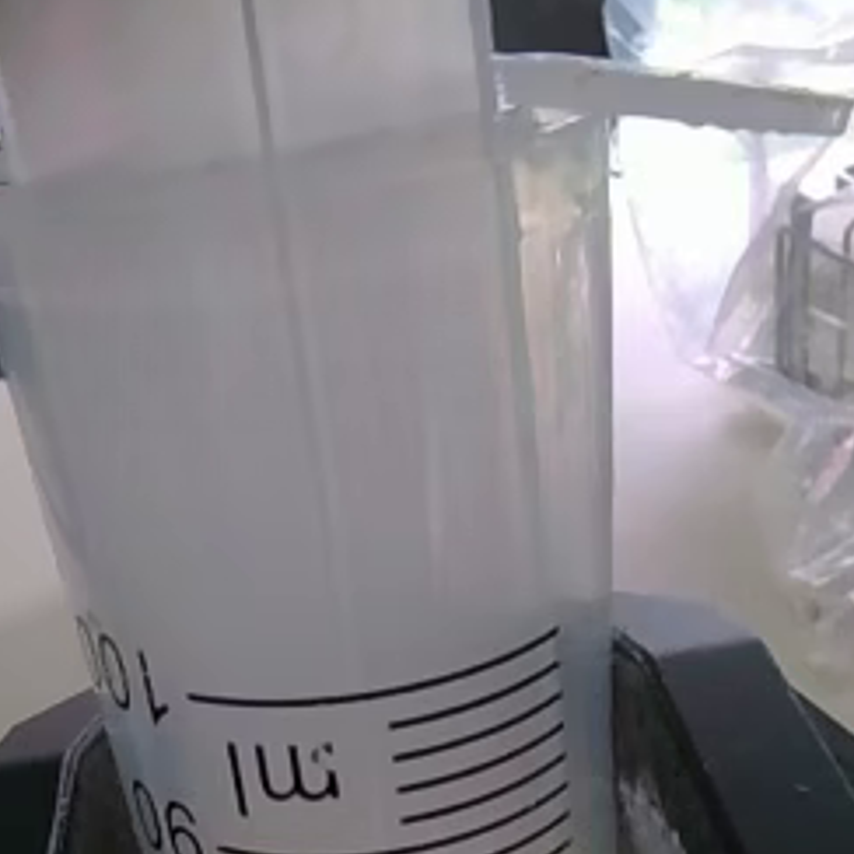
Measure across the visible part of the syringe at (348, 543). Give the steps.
True size ≈ 3.2 cm
Edges: (62, 567), (609, 522)
Size in pixels = √((609 - 62)² + (567 - 522)²) = 549 px
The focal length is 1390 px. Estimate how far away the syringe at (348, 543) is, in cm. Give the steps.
Depth = focal length × true size / size in pixels = 1390 × 3.2 / 549 = 8.1 cm
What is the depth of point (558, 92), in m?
0.072
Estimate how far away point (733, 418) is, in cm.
48.2
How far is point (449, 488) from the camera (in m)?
0.074
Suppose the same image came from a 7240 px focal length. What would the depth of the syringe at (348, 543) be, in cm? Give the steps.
Depth = focal length × true size / size in pixels = 7240 × 3.2 / 549 = 42.2 cm
